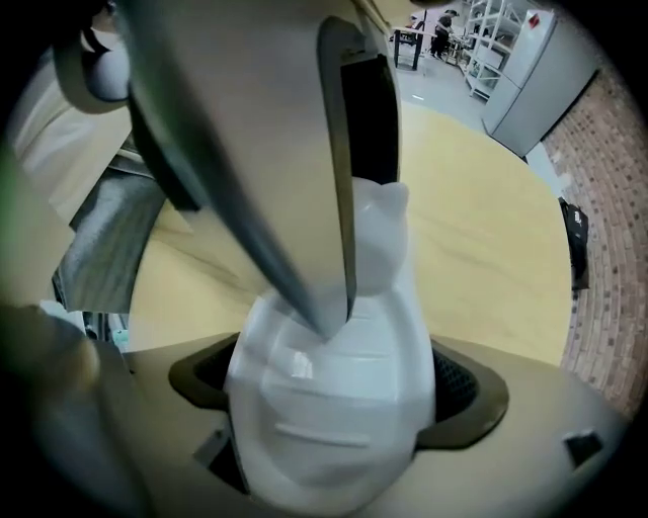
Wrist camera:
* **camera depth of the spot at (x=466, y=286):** 135 mm.
